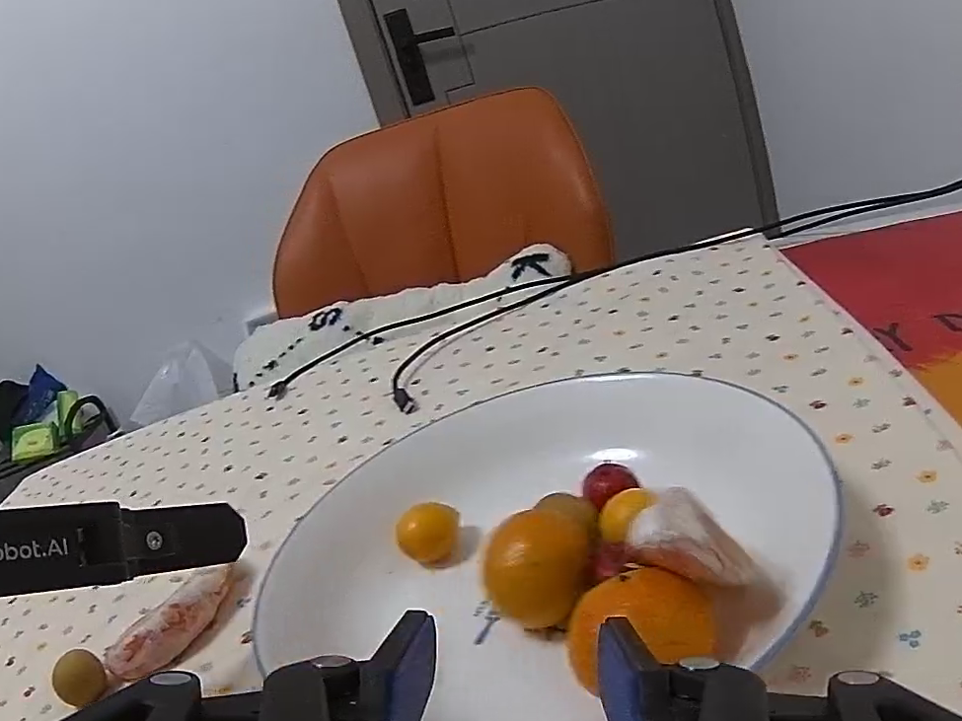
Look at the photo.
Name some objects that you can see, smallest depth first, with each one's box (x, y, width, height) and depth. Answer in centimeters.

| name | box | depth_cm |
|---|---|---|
| orange fruit | [566, 567, 150, 126] | 19.4 |
| orange fruit | [482, 509, 108, 121] | 23.3 |
| red grape | [591, 542, 39, 41] | 23.6 |
| small yellow fruit | [599, 487, 56, 56] | 26.1 |
| orange fruit | [533, 492, 66, 46] | 27.1 |
| small yellow fruit | [51, 648, 58, 60] | 28.2 |
| red grape | [582, 463, 59, 48] | 28.3 |
| sausage | [103, 565, 132, 118] | 29.3 |
| orange fruit | [395, 502, 65, 64] | 29.4 |
| brown leather chair | [273, 88, 341, 229] | 92.1 |

